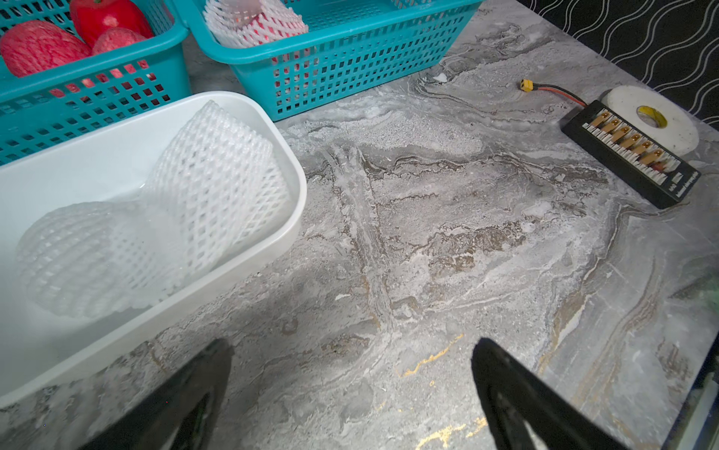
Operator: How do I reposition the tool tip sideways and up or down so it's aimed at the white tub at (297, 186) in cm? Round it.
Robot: Left: 5 centimetres; up: 1 centimetre
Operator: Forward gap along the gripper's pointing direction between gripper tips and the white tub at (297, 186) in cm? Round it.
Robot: About 13 centimetres
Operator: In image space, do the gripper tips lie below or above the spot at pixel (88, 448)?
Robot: Above
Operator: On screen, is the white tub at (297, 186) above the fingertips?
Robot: Yes
